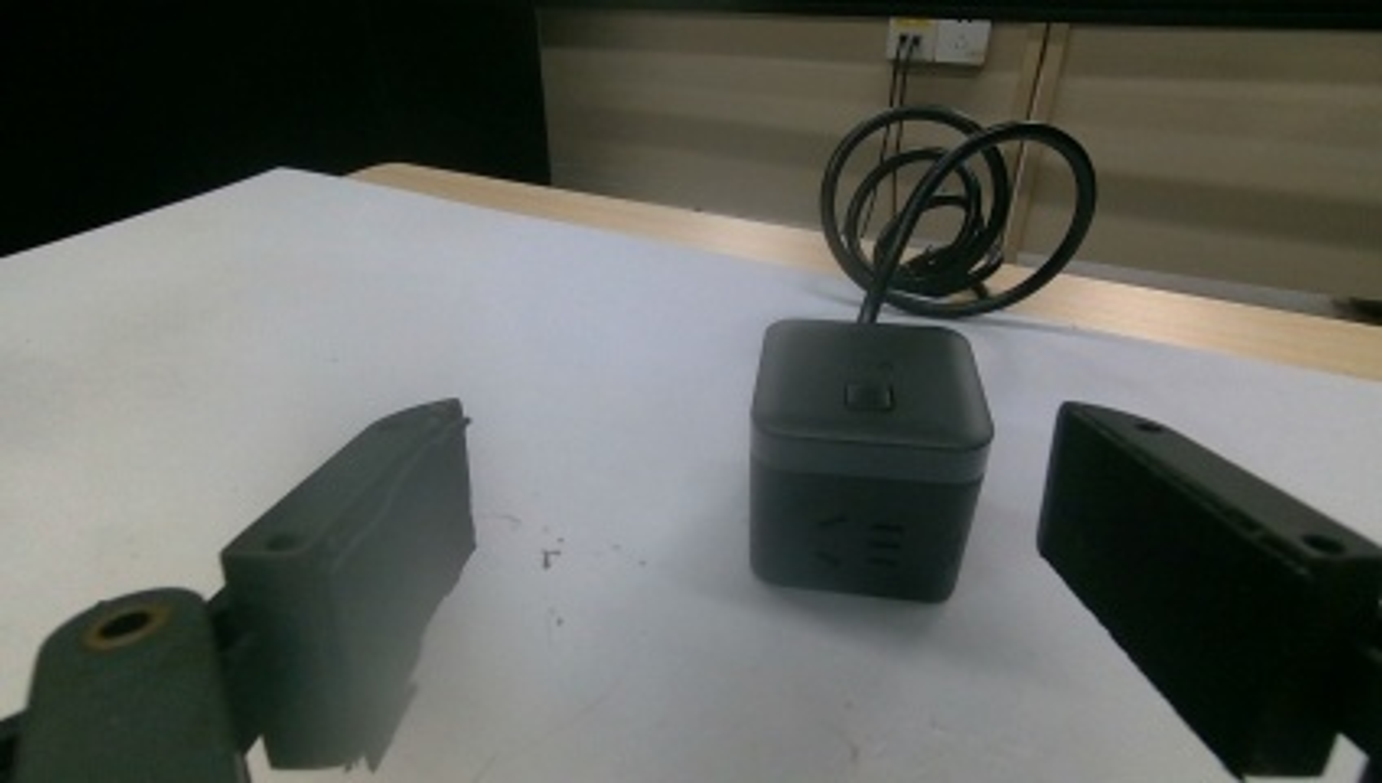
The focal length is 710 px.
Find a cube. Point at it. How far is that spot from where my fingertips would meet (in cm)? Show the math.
Where the fingertips would meet: at (745, 445), depth ≈ 11.2 cm
Cube: at (871, 458), depth ≈ 17.2 cm
Forward = object depth − fingertip depth = 17.2 − 11.2 = 6.0 cm
Right of the fingertips ≈ 3.6 cm
Down from the fingertips ≈ 0.8 cm
Straight-line distance = √(forward² + right² + down²) = √(6.0² + 3.6² + 0.8²) = 7.0 cm
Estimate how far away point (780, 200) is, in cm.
152.6
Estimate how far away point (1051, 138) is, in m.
0.265
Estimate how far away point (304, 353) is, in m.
0.326
